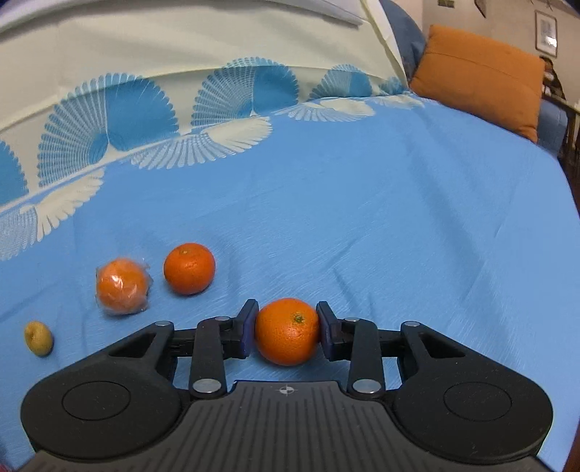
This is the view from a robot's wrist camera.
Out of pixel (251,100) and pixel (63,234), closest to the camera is pixel (63,234).
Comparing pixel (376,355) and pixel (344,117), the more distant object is pixel (344,117).
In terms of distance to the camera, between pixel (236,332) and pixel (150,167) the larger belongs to pixel (150,167).
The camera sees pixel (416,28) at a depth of 30.1 inches.
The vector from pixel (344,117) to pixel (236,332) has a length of 20.1 inches.
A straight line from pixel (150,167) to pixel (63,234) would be 6.2 inches long.
